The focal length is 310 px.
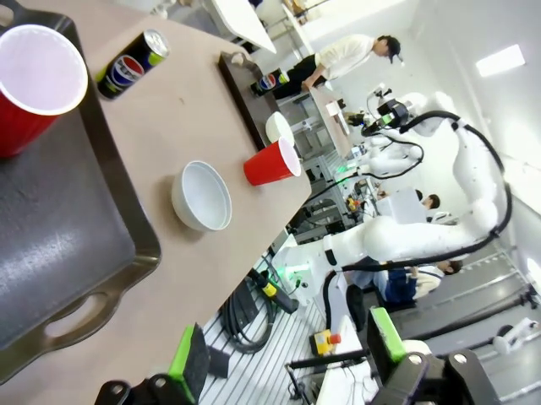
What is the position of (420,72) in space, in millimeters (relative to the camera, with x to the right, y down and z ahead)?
(2142, -1918, 3724)

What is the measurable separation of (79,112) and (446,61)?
167.83 inches

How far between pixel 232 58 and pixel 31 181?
0.777m

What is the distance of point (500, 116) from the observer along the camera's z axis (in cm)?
262.6

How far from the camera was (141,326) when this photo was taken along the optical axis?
1.052 feet

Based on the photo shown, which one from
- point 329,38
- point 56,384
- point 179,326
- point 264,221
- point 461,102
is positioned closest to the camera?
point 56,384

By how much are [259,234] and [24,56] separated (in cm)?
55.1

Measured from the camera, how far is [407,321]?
3.359 metres

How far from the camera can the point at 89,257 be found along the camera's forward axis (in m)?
0.288

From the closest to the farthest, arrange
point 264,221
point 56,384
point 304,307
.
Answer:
point 56,384 < point 264,221 < point 304,307

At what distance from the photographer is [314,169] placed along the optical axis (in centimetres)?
258.9

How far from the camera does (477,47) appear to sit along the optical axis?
2506 millimetres

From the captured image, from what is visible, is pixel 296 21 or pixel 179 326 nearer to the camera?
pixel 179 326

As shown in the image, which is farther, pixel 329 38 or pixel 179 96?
pixel 329 38

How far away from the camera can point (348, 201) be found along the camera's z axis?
2481mm

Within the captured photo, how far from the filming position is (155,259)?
1.145ft

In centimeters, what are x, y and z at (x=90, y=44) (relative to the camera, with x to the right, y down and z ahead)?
(-28.0, -25.3, 37.0)

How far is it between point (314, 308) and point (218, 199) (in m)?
0.750

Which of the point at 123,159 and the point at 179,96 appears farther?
the point at 179,96

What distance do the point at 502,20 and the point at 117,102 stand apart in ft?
10.624

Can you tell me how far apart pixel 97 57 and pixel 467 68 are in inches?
153.98

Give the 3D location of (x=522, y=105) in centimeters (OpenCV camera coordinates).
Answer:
(248.3, -99.8, 215.4)

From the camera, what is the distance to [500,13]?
184.5 cm
